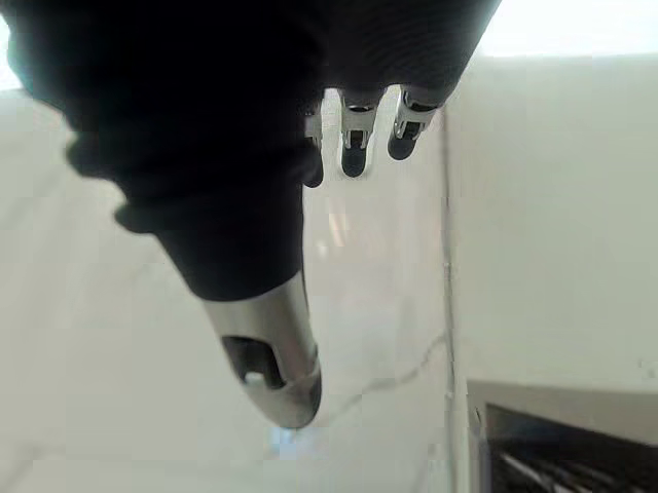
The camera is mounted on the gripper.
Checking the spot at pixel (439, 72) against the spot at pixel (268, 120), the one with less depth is the spot at pixel (268, 120).
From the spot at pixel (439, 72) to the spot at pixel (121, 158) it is 79 mm.
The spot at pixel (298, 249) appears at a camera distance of 64 mm.
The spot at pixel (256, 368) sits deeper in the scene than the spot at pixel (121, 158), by 25 mm.
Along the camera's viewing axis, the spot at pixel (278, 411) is 81 mm out.
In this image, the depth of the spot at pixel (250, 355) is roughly 69 mm.
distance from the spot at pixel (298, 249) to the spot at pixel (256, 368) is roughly 30 mm
